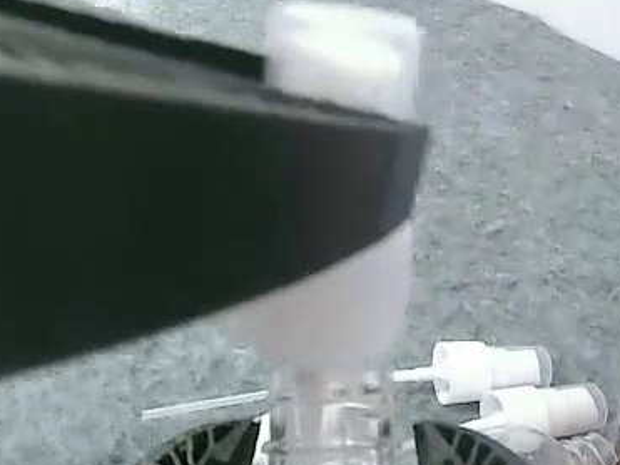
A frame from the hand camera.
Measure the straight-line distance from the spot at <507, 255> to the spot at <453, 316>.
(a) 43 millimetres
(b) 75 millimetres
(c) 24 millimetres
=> a
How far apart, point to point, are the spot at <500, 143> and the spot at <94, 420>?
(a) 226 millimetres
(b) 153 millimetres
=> a
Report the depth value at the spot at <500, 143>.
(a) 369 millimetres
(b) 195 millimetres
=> a
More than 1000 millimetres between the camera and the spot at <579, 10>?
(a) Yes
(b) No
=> b
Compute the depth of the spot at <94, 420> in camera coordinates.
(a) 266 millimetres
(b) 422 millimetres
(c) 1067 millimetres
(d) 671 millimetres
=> a
